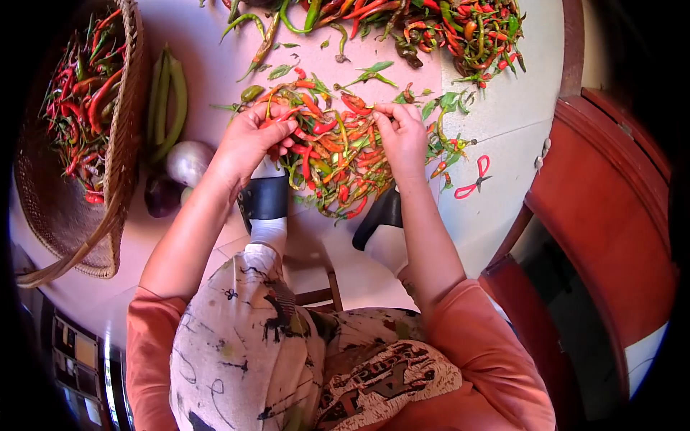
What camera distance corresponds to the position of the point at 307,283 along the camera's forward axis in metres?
0.71

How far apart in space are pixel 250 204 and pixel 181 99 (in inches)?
8.51

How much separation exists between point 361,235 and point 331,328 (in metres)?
0.26

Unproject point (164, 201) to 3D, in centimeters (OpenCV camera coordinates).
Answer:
(-31.8, -2.1, 28.6)

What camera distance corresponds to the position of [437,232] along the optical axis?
11.86 inches

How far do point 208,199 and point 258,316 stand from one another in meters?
0.13

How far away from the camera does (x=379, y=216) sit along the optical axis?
0.50 m

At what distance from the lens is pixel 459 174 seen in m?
0.56

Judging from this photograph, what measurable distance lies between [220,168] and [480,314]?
34.8 cm

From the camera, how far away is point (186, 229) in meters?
0.19

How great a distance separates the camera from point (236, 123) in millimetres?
222

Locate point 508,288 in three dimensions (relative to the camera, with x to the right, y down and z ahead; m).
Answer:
(1.403, 0.655, 1.479)

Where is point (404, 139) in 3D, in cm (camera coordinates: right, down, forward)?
(7.9, -10.3, 29.0)

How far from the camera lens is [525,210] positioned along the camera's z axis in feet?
3.19

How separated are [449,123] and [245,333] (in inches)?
20.44

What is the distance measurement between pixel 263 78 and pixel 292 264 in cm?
57.5

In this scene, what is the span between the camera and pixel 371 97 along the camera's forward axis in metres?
0.34

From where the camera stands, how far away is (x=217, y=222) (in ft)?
0.75
